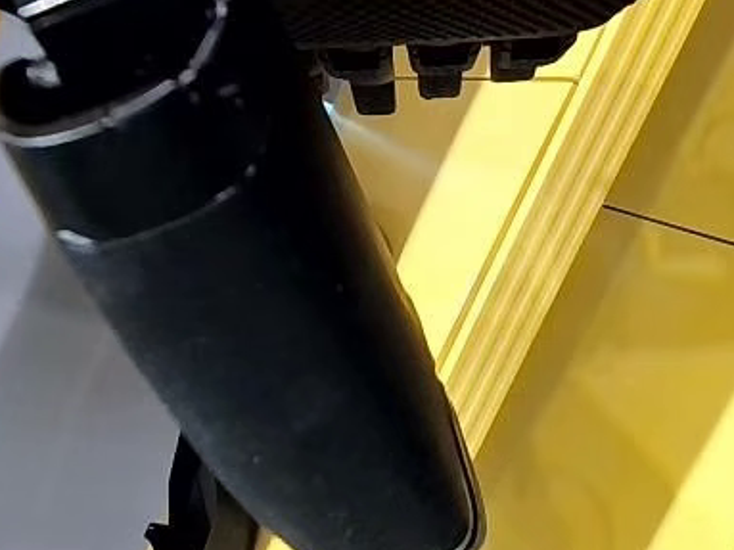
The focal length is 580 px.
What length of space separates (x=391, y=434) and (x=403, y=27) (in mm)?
59

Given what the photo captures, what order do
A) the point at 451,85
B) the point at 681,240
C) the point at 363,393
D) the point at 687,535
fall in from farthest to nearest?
the point at 681,240 → the point at 687,535 → the point at 451,85 → the point at 363,393

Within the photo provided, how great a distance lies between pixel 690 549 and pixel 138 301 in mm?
659

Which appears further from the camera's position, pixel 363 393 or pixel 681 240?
pixel 681 240

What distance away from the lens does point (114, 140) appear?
2.48 inches

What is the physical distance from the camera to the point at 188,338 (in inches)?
3.06

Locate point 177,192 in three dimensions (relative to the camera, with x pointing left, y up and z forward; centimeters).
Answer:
(2.2, 1.0, 6.7)

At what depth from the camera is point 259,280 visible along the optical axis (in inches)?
2.92

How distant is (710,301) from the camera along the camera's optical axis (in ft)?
2.068

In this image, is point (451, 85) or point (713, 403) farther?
point (713, 403)

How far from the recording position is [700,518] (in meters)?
0.572

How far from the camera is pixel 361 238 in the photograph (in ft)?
0.269

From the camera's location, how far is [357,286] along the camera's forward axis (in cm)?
8.2

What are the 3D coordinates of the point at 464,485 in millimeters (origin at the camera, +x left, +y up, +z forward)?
(-16, -35, 99)

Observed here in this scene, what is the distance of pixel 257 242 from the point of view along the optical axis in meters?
0.072

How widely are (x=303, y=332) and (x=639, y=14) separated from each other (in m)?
0.341

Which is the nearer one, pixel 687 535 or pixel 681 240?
pixel 687 535

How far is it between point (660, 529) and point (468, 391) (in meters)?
0.381

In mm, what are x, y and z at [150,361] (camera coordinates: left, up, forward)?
(30, -12, 83)

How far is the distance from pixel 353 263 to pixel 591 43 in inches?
12.36

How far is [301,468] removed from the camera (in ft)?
0.282

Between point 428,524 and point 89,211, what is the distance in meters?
0.066

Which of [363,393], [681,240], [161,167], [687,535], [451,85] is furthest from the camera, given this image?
[681,240]
